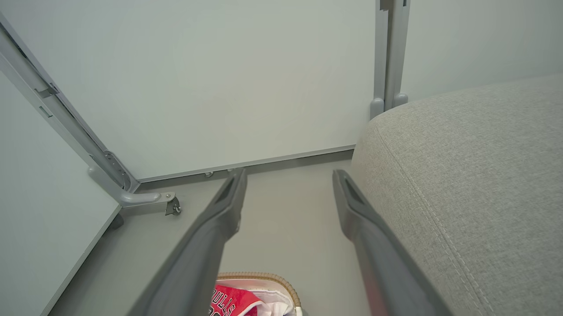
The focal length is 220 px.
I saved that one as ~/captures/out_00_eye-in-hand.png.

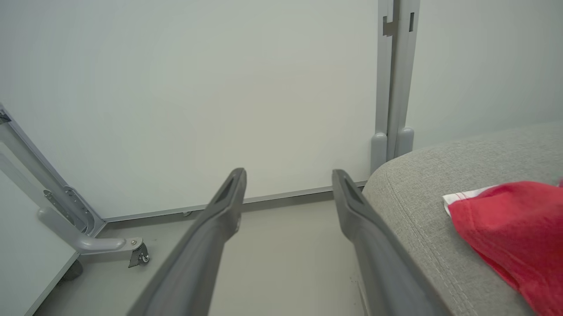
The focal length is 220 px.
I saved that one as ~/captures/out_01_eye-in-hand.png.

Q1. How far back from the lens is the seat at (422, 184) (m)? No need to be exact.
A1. 0.26

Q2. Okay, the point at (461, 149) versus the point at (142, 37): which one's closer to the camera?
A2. point at (461, 149)

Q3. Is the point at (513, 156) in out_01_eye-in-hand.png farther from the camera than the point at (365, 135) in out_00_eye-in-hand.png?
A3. Nope.

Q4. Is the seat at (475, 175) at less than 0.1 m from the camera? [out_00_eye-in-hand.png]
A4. Nope.

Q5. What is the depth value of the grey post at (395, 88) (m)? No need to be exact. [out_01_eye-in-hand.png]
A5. 0.47

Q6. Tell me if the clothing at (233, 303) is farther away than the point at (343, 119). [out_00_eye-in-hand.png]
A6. Nope.

